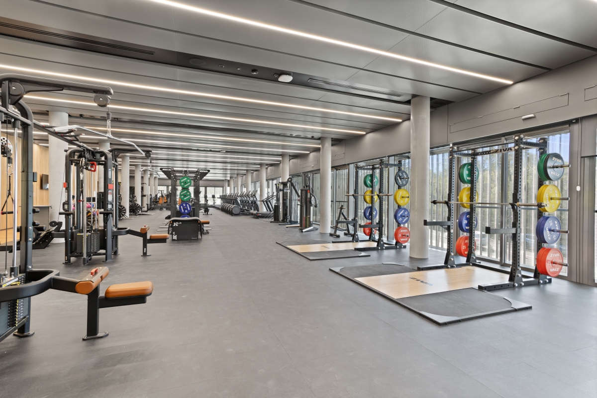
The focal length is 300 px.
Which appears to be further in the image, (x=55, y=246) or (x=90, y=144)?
(x=90, y=144)

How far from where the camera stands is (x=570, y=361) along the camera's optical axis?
2344 millimetres

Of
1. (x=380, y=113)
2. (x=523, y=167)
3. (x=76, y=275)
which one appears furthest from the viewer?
(x=380, y=113)

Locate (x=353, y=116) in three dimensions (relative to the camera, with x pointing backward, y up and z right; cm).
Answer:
(-773, 216, 144)

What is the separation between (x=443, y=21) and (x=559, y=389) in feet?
12.3

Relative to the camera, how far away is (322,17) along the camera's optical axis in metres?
3.51

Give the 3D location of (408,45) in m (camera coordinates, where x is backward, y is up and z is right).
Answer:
(-4.12, 2.14, 1.53)

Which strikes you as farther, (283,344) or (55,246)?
(55,246)

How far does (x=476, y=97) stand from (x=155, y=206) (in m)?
26.9

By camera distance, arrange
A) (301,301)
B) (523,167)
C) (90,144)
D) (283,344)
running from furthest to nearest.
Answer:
(90,144) > (523,167) > (301,301) > (283,344)

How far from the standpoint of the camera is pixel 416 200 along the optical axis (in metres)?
6.41

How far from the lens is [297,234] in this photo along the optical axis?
10336mm

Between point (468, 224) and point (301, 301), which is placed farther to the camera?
point (468, 224)

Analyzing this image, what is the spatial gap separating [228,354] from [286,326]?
714mm

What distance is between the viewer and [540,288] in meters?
4.29

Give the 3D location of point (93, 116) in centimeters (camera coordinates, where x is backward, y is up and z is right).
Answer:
(-830, 231, -574)

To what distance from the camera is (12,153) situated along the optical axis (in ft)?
8.64

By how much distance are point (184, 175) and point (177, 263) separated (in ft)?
16.4

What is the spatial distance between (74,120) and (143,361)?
29.6 feet

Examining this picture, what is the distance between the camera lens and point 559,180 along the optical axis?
5.15m

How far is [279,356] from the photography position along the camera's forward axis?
2404 millimetres

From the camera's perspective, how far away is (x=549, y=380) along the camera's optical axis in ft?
6.95

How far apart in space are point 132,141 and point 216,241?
6.21 m
